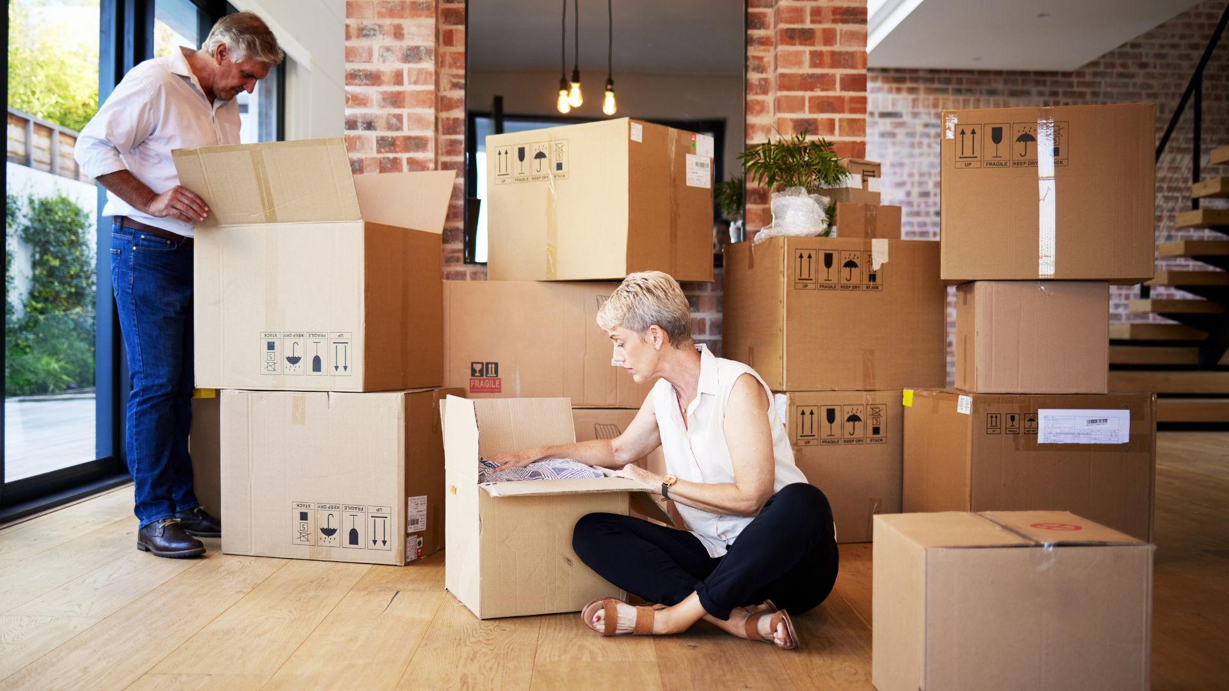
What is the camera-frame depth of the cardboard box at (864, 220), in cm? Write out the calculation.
Edges: (835, 220), (901, 223)
Actual span across the view ≈ 21.6 cm
Span in the image = √((901 - 835)² + (223 - 220)²) = 66 px
Focal length ≈ 850 px
Distance = focal length · actual span / span in the image = 850 · 21.6 / 66 = 278.2 cm
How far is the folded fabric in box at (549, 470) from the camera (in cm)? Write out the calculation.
Edges: (478, 470), (600, 470)
Actual span across the view ≈ 28.4 cm
Span in the image = 600 - 478 = 122 px
Distance = focal length · actual span / span in the image = 850 · 28.4 / 122 = 197.9 cm
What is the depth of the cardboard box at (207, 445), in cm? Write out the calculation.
Edges: (205, 389), (206, 510)
Actual span across the view ≈ 37.1 cm
Span in the image = √((206 - 205)² + (510 - 389)²) = 121 px
Distance = focal length · actual span / span in the image = 850 · 37.1 / 121 = 260.6 cm
